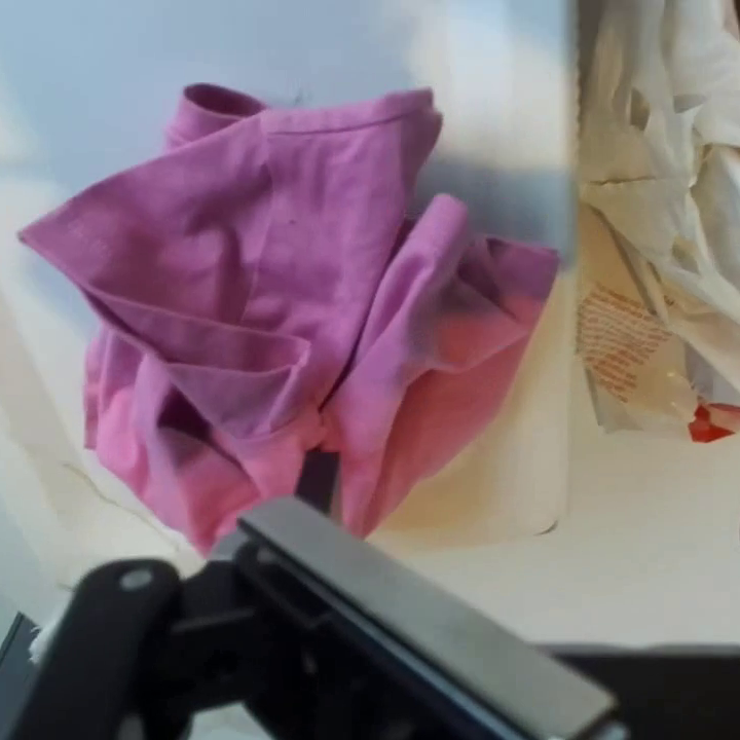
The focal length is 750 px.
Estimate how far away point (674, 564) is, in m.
0.611
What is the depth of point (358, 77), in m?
0.263
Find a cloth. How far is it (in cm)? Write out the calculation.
Pixel: (321, 320)
Edge pixels: (161, 156), (433, 471)
Size in the image = sqrt((433 - 161)^2 + (471 - 156)^2) = 416 px
True size: about 15.3 cm
Distance = focal length * true size / size in the image = 750 * 15.3 / 416 = 27.6 cm
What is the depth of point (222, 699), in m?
0.112
